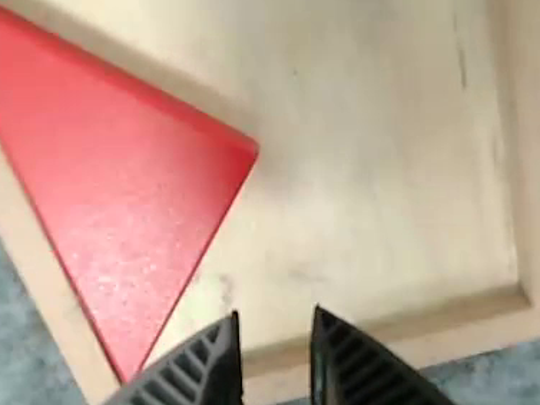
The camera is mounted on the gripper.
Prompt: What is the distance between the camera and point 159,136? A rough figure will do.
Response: 13 cm

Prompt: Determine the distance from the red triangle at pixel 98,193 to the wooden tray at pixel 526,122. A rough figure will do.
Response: 9 cm

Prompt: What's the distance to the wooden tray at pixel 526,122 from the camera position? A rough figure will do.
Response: 13 cm

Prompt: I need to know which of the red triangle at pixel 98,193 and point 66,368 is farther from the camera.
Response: point 66,368

